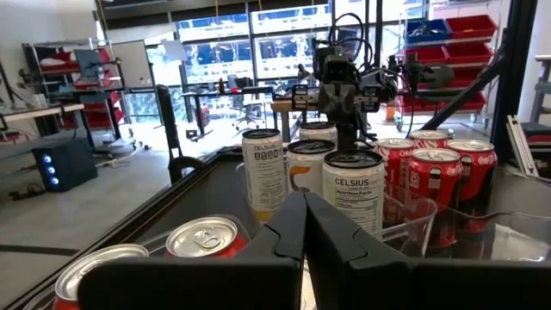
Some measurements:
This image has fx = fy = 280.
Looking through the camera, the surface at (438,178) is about 0.3 metres away.
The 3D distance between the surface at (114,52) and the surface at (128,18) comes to 0.8 metres.
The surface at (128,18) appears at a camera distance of 4.1 metres.
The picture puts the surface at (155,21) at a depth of 4.1 metres.
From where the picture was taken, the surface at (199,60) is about 4.3 metres away.
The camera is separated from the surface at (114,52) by 3.6 metres.
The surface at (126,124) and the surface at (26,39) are 1.5 metres apart.
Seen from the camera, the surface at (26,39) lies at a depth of 3.5 metres.
